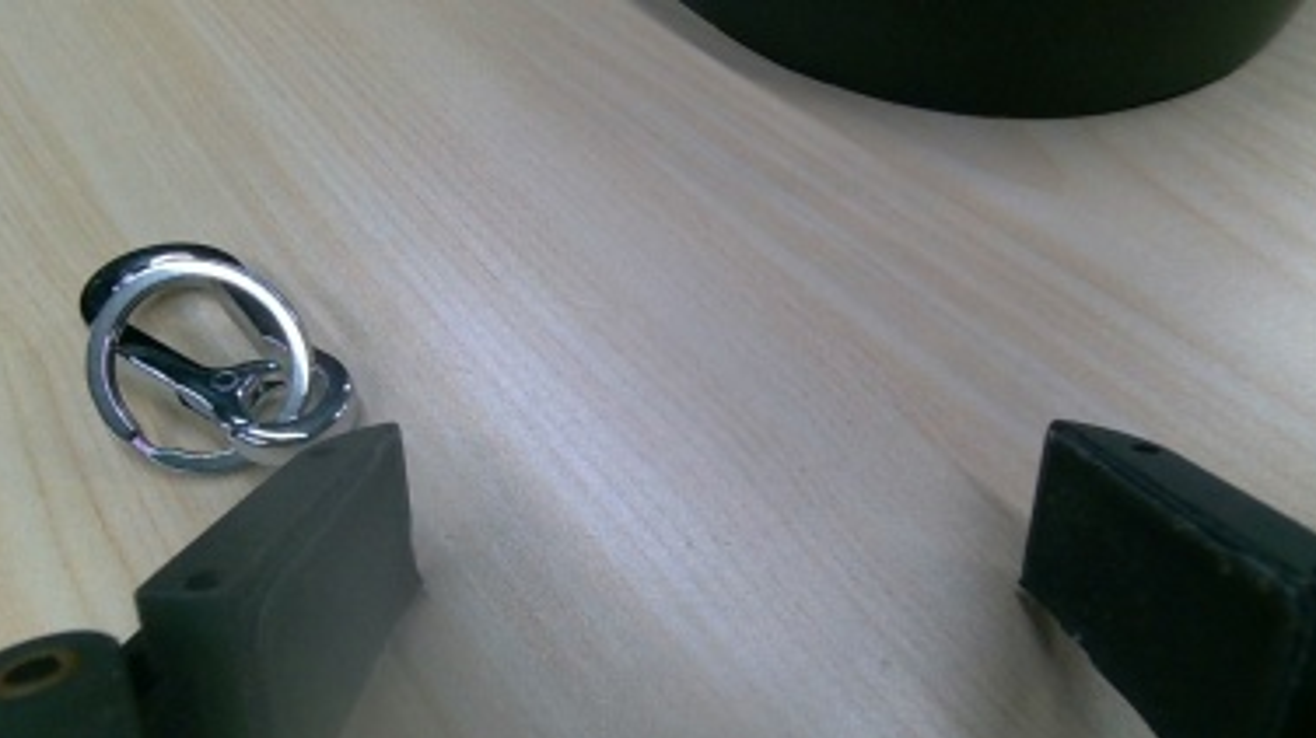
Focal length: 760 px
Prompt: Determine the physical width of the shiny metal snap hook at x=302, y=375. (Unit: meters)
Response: About 0.030 m.

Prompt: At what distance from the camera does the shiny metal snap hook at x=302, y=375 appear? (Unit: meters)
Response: About 0.110 m.

